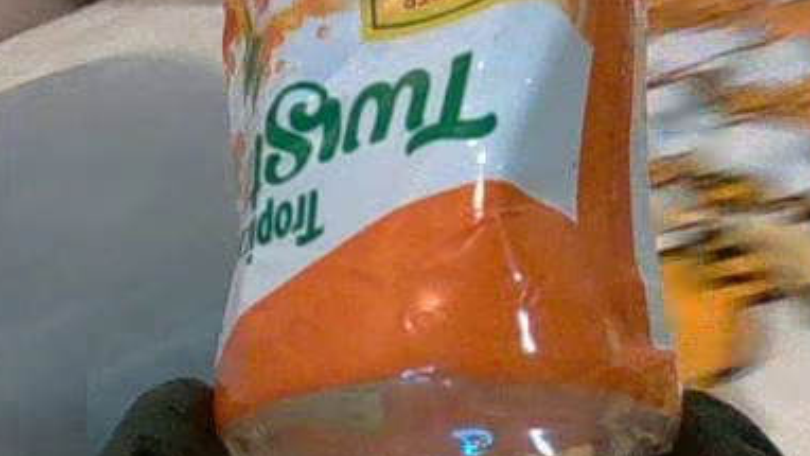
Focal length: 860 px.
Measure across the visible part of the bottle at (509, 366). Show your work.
Actual size: about 4.2 cm
Edges: (219, 366), (673, 366)
Size in pixels = 673 - 219 = 454 px
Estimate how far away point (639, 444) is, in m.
0.08
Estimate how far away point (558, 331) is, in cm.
7.0
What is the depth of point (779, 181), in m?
0.49
